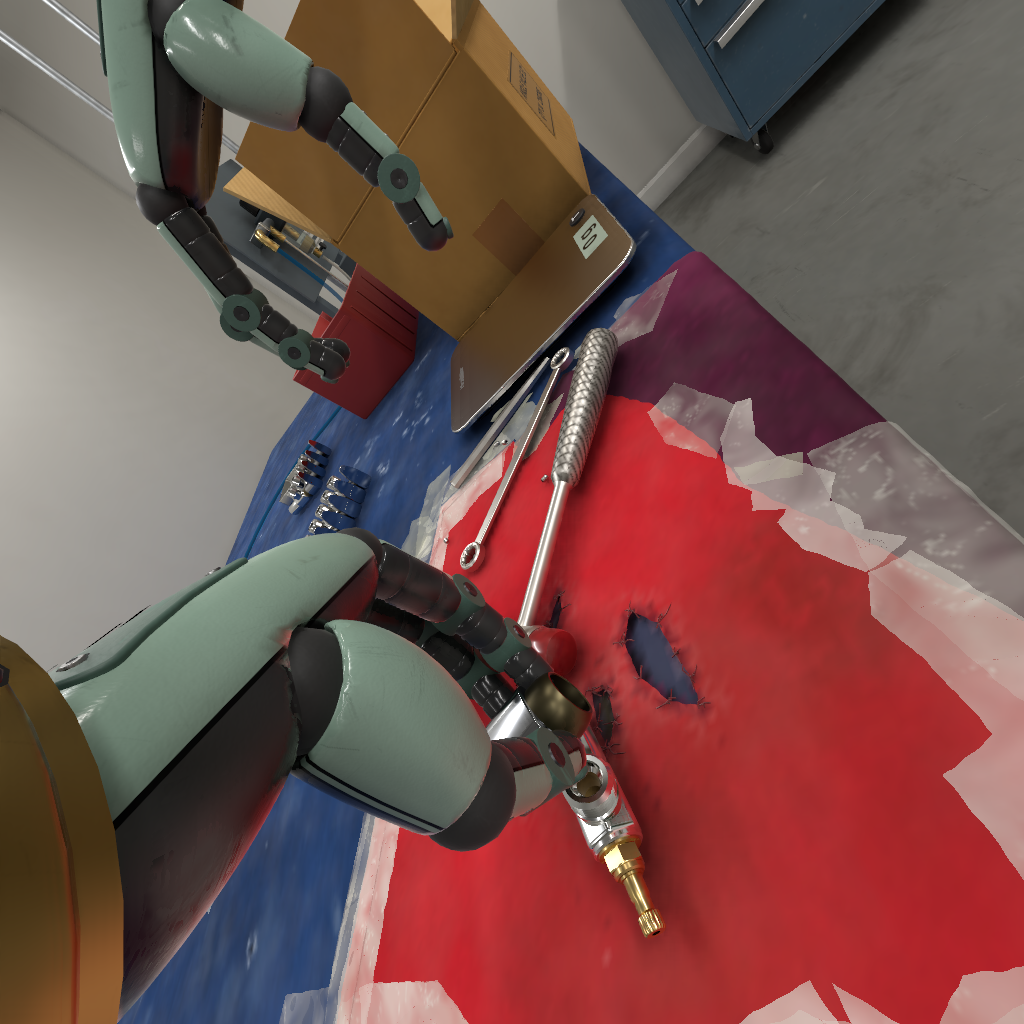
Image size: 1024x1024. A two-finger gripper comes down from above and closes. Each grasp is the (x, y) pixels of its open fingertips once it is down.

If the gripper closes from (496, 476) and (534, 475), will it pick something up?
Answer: Yes

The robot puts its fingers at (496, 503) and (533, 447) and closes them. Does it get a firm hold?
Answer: No

